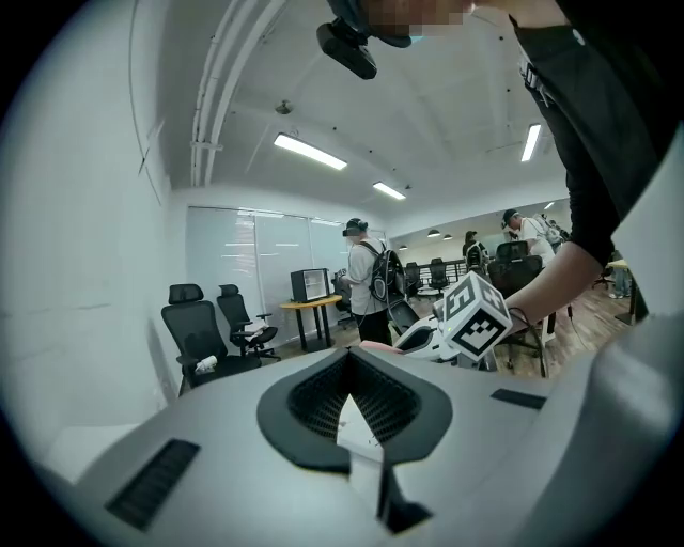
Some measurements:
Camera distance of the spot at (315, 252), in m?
3.23 metres

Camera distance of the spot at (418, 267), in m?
4.68 metres

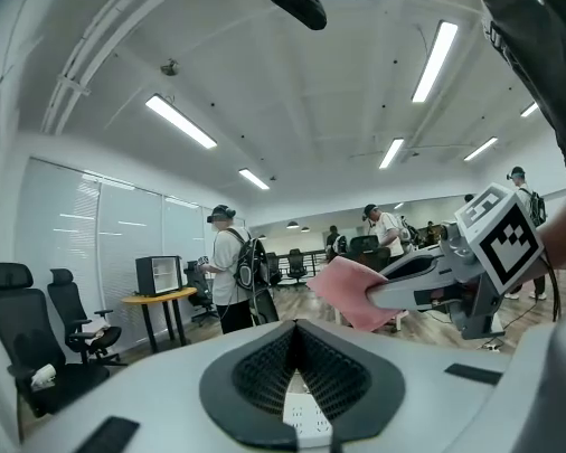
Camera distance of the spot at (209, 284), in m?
3.11 metres

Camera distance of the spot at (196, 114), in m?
2.37 metres

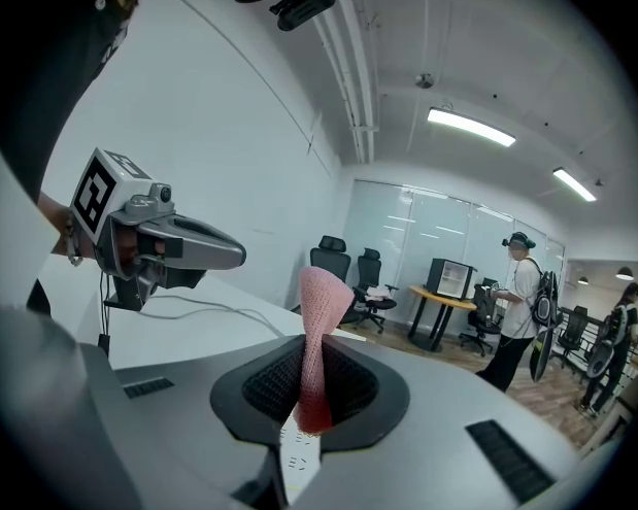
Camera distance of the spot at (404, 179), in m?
2.37 metres

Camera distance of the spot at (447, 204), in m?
2.15 metres

